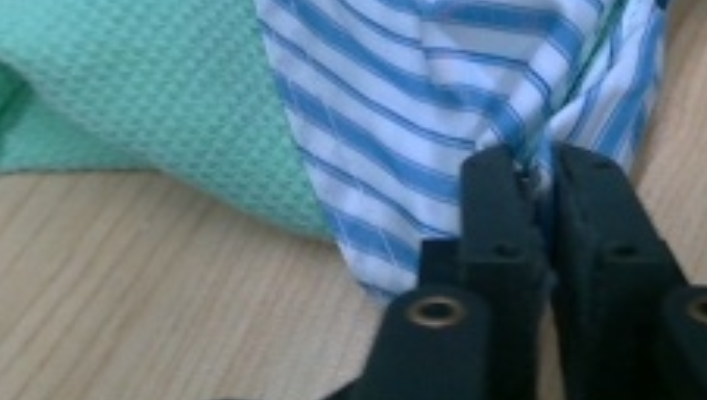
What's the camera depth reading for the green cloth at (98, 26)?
126 mm, roughly.
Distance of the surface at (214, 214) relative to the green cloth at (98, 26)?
Looks like 40 mm.
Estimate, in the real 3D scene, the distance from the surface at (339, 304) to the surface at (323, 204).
Somewhere around 25 mm.
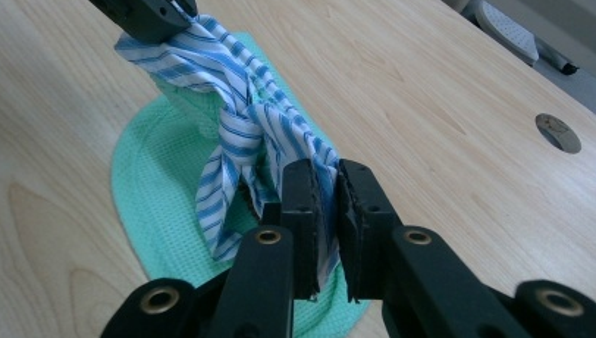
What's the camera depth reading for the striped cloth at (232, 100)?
107 mm, roughly.
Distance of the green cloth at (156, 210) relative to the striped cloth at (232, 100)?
Looks like 94 mm.
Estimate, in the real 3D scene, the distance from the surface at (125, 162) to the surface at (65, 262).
Somewhere around 58 mm.
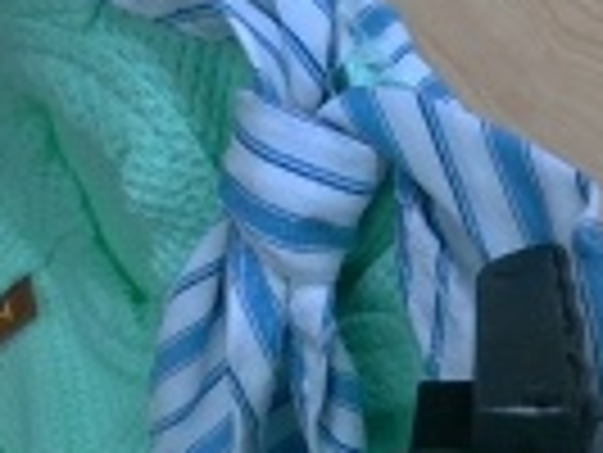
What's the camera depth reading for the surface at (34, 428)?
217 mm, roughly.
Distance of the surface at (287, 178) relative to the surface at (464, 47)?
Looks like 184 mm.
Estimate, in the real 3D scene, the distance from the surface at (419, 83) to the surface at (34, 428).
Somewhere around 141 mm.
